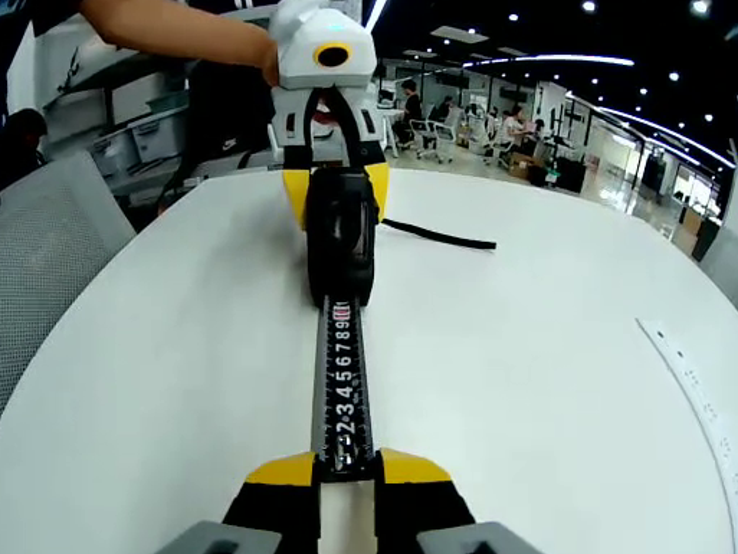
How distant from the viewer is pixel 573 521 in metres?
0.09

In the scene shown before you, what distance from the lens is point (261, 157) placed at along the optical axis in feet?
3.10

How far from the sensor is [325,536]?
9.0 cm

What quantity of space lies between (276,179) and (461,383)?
456mm

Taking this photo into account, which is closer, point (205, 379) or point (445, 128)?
point (205, 379)

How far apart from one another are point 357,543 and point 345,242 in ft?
0.53

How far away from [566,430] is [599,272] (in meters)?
0.25

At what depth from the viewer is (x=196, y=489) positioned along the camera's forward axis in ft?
0.32

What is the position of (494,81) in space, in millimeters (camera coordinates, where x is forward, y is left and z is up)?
(4716, -2470, 3899)

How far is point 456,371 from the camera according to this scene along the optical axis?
6.70 inches

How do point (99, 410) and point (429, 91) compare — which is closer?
point (99, 410)

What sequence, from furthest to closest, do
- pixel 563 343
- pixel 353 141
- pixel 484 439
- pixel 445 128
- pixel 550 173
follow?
pixel 445 128, pixel 550 173, pixel 353 141, pixel 563 343, pixel 484 439

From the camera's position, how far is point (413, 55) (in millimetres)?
4714

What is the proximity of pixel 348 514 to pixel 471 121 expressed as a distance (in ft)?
18.73

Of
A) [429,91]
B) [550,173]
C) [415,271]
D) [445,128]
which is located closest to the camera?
[415,271]

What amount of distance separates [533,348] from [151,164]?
1.53m

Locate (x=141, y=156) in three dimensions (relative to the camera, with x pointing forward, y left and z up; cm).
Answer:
(108.0, 106.9, 62.3)

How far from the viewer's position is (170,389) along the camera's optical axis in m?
0.14

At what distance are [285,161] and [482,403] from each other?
0.22m

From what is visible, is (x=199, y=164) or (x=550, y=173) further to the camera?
(x=550, y=173)

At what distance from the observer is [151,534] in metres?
0.07

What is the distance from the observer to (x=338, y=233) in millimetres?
186

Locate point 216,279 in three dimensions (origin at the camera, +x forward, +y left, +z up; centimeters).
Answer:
(23.7, 12.9, 0.0)
